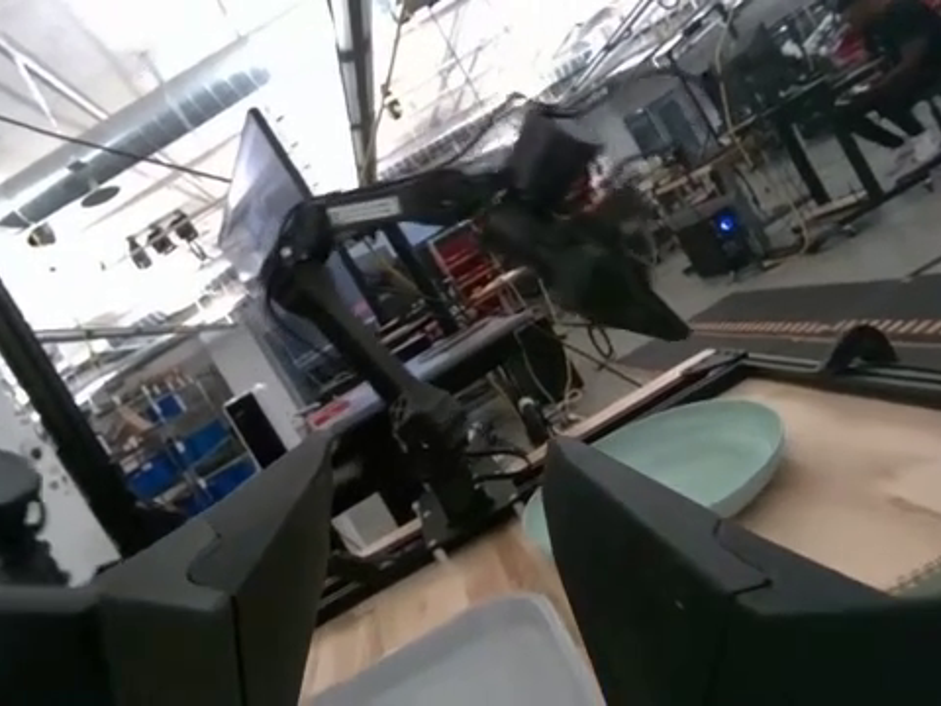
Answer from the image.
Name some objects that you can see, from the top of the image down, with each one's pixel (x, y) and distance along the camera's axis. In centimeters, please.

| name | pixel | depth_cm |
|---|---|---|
| computer monitor | [763, 73] | 437.1 |
| black computer tower | [714, 236] | 466.8 |
| blue storage bin | [167, 406] | 465.9 |
| blue storage bin | [210, 436] | 468.6 |
| light green bowl | [718, 455] | 60.9 |
| gray plastic tray | [516, 650] | 50.9 |

